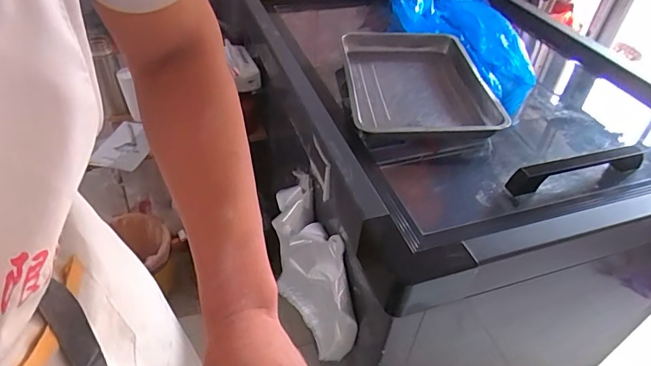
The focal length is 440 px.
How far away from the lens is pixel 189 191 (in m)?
0.37

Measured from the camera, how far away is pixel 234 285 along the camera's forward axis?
356 millimetres

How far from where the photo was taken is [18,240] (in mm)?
241

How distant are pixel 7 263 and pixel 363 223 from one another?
1.516 ft

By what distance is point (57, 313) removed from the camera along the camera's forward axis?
1.104ft

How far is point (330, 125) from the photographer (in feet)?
2.59

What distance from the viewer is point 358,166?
706 millimetres

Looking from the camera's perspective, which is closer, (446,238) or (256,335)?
(256,335)

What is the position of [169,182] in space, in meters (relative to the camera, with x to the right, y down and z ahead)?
(-0.137, 0.000, 0.386)

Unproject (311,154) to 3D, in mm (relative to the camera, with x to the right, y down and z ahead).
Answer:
(-27, -53, 828)

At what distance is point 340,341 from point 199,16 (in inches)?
26.74

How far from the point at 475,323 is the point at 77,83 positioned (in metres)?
1.48

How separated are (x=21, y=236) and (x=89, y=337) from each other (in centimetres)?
17.9

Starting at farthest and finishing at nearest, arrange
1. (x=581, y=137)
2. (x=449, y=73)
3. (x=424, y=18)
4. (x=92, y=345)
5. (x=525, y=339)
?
(x=525, y=339) > (x=424, y=18) > (x=449, y=73) > (x=581, y=137) > (x=92, y=345)

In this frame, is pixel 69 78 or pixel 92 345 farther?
pixel 92 345

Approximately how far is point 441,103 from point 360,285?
413 mm

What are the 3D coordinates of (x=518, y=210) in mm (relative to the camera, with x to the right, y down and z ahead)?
(342, 49, 780)

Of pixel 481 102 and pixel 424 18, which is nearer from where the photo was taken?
pixel 481 102

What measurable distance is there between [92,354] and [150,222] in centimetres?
111.0

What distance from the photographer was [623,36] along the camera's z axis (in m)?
2.09

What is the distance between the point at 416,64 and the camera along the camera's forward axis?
1018mm

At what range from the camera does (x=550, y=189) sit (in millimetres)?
747

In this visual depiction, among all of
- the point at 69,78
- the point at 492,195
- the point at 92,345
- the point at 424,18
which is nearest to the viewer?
the point at 69,78
